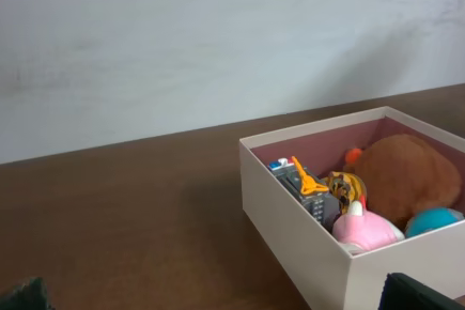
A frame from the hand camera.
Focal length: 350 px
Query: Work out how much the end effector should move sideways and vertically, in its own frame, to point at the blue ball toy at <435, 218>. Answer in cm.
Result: To line the gripper up with the blue ball toy at <435, 218> in its own frame, it should move 18.2 cm to the right and 9.1 cm down.
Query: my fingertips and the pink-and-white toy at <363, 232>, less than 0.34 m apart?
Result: yes
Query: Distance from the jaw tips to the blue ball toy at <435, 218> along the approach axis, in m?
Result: Estimated 0.171 m.
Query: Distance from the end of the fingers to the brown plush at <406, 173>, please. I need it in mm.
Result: The gap is 287 mm.
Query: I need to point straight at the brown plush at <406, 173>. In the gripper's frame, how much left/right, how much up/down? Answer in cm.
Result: In the gripper's own frame, pointing the fingers straight at the brown plush at <406, 173> calls for a shift of 17.4 cm to the right and 7.1 cm down.
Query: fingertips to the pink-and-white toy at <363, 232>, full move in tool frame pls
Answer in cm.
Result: Go 12.3 cm to the right, 10.3 cm down and 17.0 cm forward.
